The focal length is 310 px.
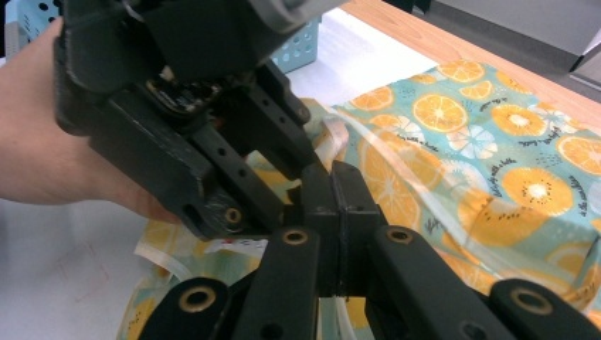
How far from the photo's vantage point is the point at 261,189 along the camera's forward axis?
0.097 meters

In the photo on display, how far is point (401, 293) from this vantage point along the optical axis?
0.188 ft

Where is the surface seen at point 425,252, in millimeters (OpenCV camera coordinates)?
(27, 18, 67)

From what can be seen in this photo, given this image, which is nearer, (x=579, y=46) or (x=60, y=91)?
(x=60, y=91)

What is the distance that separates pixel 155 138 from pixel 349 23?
1.341 ft

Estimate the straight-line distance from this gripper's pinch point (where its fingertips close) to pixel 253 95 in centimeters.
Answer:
4.8

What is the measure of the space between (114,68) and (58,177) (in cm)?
7.1

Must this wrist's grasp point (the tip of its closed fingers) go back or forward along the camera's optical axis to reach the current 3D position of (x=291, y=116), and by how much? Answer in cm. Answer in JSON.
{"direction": "forward", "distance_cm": 3.3}

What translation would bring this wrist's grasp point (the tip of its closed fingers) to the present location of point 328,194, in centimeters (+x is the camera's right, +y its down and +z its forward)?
(-0.1, 0.1, -2.2)

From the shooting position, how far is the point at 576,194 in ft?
0.774

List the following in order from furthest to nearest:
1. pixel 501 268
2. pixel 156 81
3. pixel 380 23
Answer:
pixel 380 23, pixel 501 268, pixel 156 81

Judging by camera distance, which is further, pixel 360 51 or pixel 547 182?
pixel 360 51

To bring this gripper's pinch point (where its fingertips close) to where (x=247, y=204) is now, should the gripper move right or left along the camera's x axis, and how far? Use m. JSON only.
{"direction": "left", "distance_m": 0.025}

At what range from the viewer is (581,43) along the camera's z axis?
1.227m

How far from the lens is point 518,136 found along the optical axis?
10.74 inches

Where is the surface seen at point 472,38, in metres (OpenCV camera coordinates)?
(0.884, -0.669, 1.564)

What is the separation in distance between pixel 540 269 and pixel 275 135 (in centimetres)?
19.0

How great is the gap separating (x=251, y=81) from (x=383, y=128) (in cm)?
18.7

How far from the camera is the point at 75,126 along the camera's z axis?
0.093 m

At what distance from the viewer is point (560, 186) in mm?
241

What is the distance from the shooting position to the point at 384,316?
70 mm

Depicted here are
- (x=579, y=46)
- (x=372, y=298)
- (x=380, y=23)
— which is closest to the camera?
(x=372, y=298)

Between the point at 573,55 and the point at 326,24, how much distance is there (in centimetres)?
139.3

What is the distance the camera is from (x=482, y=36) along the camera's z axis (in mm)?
1522

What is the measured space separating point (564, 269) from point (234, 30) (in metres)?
0.232

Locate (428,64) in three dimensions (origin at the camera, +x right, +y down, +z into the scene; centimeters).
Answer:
(15.4, -12.6, 36.7)

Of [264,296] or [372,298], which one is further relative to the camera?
[372,298]
